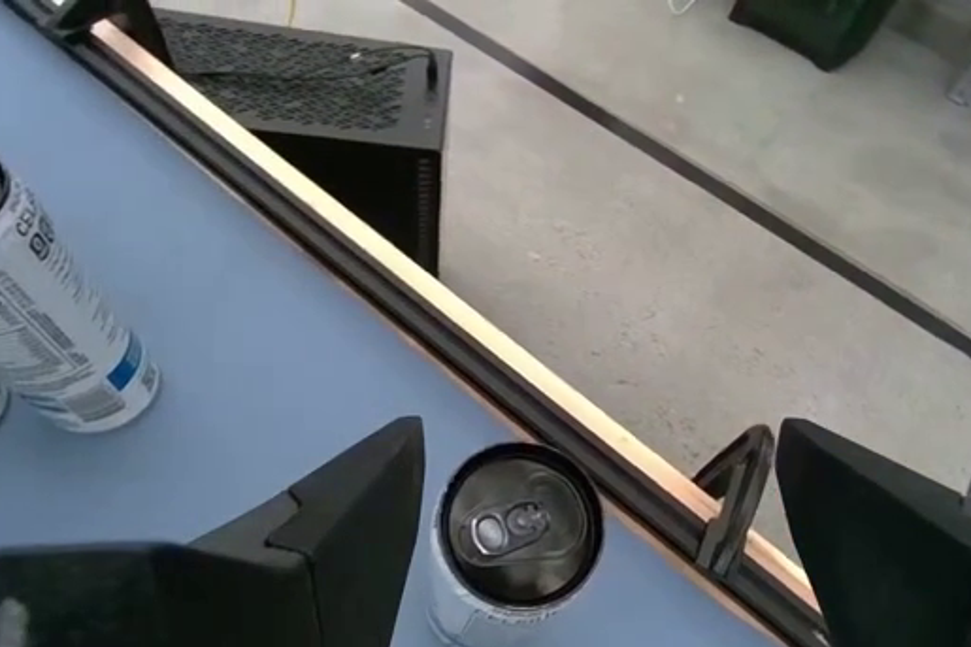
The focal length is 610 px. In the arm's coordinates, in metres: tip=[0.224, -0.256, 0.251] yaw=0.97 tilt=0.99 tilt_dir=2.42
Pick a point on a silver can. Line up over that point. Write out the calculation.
Silver can: pixel (517, 525)
Where the gripper would land: (533, 582)
Error right in the picture ~ -0.005 m
Error up in the picture ~ 0.017 m
Picture right, in the arm's axes = (cos(yaw), sin(yaw)) = (cos(0.97), sin(0.97)) = (0.565, 0.825)
Picture up, in the arm's axes = (-sin(yaw), cos(yaw)) = (-0.825, 0.565)
Move = error right * picture right + error up * picture up = -0.005 * (0.565, 0.825) + 0.017 * (-0.825, 0.565) = (-0.017, 0.005) m
Goal = tip + move = (0.224, -0.256) + (-0.017, 0.005) = (0.207, -0.251) m
Distance to move = sqrt((-0.017)**2 + 0.005**2) = 0.018 m
Lined up before the move (within 0.02 m)? 0.018 < 0.02, so yes
